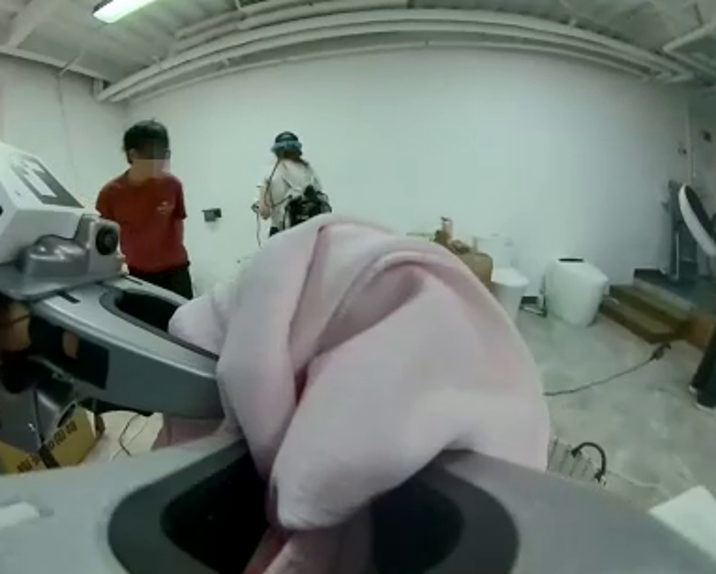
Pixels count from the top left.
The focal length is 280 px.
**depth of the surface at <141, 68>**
It's 210.3 cm away.

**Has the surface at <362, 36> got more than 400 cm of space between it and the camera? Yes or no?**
no

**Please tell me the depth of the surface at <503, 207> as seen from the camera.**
It's about 253.7 cm away.

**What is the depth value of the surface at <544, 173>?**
Roughly 242.6 cm.

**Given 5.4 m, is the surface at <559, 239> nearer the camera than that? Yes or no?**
yes

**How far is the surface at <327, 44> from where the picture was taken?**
Depth: 210.3 cm.

